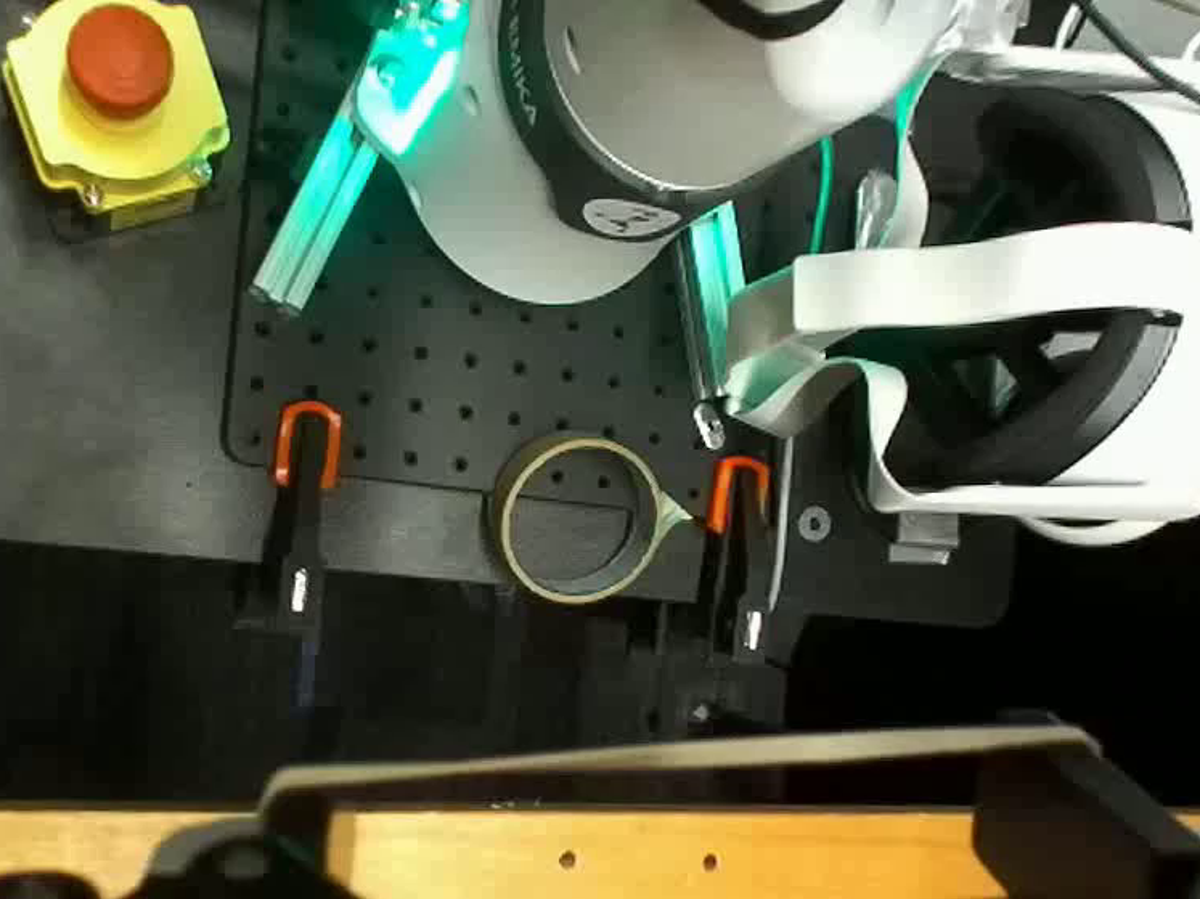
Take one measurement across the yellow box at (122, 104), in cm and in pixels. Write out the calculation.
Real span ~ 8.1 cm
Edge pixels: (23, 136), (215, 75)
Span in pixels = sqrt((215 - 23)**2 + (136 - 75)**2) = 201 px
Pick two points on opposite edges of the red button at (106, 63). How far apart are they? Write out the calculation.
Real span ~ 4.1 cm
Edge pixels: (66, 63), (174, 63)
Span in pixels = 174 - 66 = 108 px
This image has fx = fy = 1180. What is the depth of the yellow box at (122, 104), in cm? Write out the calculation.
Depth = focal length * real span / span in pixels = 1180 * 8.1 / 201 = 47.6 cm
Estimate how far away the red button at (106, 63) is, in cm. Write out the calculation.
Depth = focal length * real span / span in pixels = 1180 * 4.1 / 108 = 44.8 cm
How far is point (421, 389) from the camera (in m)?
0.564
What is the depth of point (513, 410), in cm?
57.7
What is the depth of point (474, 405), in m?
0.572
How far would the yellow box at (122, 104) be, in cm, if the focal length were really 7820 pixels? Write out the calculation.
Depth = focal length * real span / span in pixels = 7820 * 8.1 / 201 = 315.1 cm
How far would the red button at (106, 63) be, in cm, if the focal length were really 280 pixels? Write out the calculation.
Depth = focal length * real span / span in pixels = 280 * 4.1 / 108 = 10.6 cm
